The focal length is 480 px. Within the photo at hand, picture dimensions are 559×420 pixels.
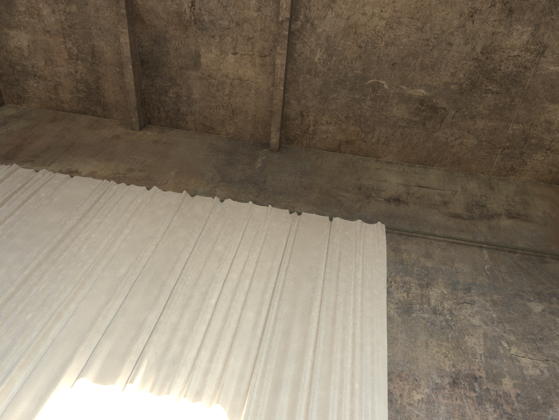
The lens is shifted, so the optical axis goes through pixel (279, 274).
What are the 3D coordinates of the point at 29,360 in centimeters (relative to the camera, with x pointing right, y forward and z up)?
(-297, 570, -101)

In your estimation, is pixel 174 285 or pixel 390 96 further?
pixel 390 96

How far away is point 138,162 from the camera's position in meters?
9.79

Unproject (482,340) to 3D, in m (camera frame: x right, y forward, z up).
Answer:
(2.85, 6.75, -0.93)

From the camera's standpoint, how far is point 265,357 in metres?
6.03

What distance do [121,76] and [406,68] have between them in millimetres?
6079

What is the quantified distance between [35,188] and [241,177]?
3761mm

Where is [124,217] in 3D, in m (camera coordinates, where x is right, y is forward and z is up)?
(-2.59, 8.04, 0.96)

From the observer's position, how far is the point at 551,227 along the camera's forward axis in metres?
9.17

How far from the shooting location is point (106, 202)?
8.30 metres

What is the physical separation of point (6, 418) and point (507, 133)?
10094 millimetres

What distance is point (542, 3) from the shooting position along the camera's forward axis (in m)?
8.45

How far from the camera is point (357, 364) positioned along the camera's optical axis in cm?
602

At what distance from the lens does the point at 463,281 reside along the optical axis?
7722mm

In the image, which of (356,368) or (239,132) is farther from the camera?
(239,132)

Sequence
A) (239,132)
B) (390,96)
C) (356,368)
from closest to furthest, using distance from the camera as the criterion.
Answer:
1. (356,368)
2. (390,96)
3. (239,132)

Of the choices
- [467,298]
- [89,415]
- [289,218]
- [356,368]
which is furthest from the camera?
[289,218]

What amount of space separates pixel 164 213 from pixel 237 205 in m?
1.27

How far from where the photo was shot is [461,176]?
10.5 metres

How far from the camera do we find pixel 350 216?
350 inches

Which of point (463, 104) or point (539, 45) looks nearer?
point (539, 45)

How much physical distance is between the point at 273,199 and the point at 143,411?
16.5 feet

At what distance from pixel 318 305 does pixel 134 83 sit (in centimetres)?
673
